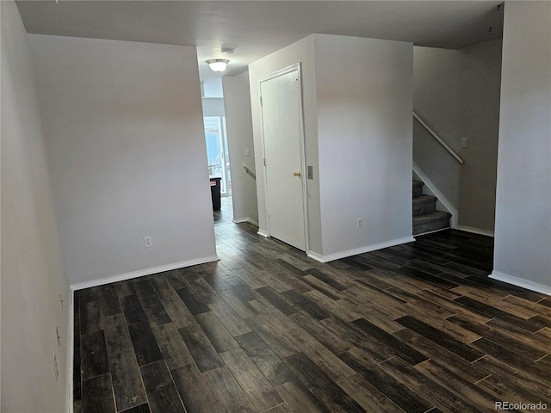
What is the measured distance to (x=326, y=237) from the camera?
4.04 m

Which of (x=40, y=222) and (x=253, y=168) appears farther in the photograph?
(x=253, y=168)

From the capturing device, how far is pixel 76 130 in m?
3.42

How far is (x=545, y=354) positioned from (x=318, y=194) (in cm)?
236

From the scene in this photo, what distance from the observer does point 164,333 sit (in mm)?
2697

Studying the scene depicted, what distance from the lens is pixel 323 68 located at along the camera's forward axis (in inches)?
147

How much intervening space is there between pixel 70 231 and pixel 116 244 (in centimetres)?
45

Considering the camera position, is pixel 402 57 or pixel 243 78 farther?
pixel 243 78

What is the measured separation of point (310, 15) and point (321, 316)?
2464 mm

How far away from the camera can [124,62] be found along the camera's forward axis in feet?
11.6

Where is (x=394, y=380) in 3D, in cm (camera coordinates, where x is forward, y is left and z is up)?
(203, -67, -98)

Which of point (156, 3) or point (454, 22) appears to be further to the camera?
point (454, 22)

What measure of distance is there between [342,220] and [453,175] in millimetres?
2041

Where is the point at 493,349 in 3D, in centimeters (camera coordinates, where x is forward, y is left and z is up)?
(226, -137, -90)

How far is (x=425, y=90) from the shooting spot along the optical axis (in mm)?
5230

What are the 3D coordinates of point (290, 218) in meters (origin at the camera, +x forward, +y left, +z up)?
(4.58, -0.19, -0.15)

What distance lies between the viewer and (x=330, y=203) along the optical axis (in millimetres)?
3990

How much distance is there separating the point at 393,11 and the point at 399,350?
8.79 feet

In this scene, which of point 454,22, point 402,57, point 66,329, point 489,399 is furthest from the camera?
point 402,57

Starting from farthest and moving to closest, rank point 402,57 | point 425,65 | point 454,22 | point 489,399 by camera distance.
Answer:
point 425,65 > point 402,57 > point 454,22 > point 489,399

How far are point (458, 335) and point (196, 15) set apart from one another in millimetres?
3054

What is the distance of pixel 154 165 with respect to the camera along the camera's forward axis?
3797 mm

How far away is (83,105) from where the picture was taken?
11.2 ft
